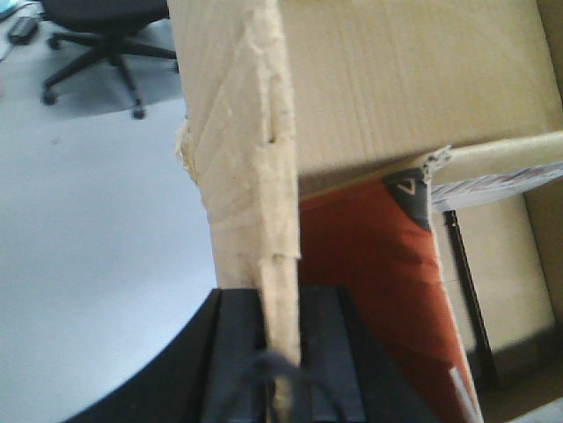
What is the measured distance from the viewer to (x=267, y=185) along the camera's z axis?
98 mm

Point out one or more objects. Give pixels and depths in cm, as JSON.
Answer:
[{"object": "red-faced box", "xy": [370, 265], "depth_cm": 19.9}, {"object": "large brown carton", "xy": [396, 79], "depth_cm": 31.1}]

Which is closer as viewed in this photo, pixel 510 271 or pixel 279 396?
pixel 279 396

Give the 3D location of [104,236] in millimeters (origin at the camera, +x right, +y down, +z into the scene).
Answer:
(-498, 130, 1307)

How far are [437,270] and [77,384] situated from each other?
4.076 feet

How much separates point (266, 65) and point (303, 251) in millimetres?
186

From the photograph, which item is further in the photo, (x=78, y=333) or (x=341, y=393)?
(x=78, y=333)

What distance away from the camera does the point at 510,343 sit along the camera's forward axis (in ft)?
1.07

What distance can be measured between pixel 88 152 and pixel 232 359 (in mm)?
1460

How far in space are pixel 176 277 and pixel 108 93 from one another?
2.323 feet

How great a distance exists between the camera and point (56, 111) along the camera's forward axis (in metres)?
1.49

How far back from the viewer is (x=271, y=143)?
0.10 metres

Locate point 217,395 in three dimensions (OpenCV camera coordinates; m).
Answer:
(-0.009, 0.036, 0.078)

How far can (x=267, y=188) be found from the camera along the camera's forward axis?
9.8 centimetres

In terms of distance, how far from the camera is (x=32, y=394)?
115.4 cm

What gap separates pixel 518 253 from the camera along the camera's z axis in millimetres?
340

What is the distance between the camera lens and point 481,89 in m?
0.33

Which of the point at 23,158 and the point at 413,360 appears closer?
the point at 413,360
